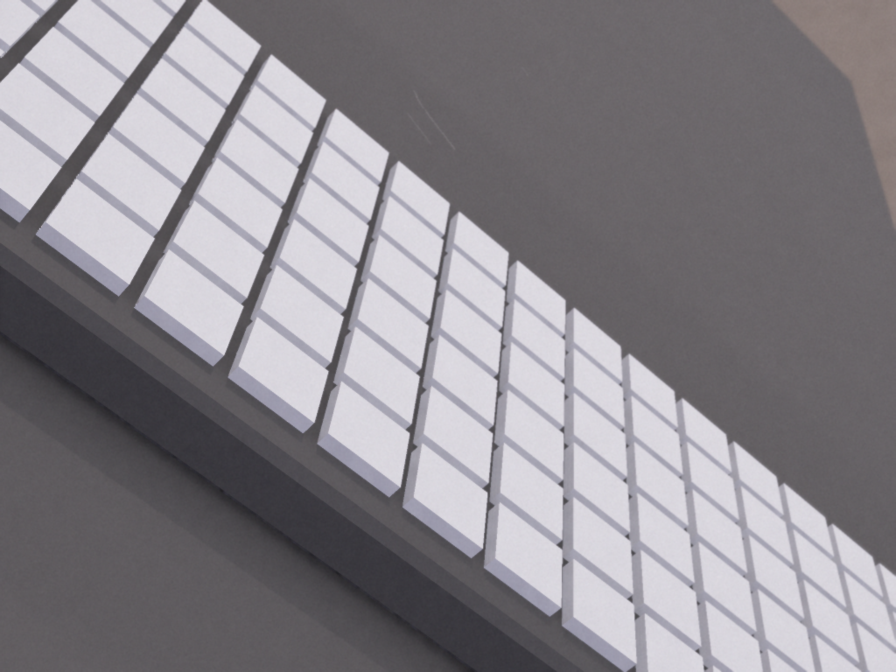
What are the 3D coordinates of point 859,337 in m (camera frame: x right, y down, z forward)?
(0.172, 0.001, 0.597)

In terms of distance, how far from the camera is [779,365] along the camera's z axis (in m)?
0.496

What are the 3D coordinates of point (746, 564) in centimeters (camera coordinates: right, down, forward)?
(6.9, 5.3, 32.8)

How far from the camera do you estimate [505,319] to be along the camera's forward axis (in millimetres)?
325

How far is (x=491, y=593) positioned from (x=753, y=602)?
0.093 meters

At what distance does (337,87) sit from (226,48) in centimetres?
7.8

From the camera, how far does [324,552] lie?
240 mm

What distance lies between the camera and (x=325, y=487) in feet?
0.770

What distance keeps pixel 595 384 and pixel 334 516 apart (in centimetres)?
10.9

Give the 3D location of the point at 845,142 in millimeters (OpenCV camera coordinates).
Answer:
(246, -120, 882)

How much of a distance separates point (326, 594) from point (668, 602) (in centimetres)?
7.9

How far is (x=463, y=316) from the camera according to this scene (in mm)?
304

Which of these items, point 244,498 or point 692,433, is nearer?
point 244,498

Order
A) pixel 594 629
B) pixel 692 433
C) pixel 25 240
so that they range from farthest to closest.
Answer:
1. pixel 692 433
2. pixel 594 629
3. pixel 25 240

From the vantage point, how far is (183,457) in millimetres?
232

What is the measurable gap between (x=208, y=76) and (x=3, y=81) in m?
0.061

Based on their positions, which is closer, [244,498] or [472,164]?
[244,498]

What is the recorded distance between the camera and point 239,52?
1.021 ft

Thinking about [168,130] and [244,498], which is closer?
[244,498]

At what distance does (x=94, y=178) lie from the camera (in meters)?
0.240

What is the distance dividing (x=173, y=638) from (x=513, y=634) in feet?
0.212

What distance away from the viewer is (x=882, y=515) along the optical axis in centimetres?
46.8

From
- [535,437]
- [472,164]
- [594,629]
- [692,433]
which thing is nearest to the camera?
[594,629]
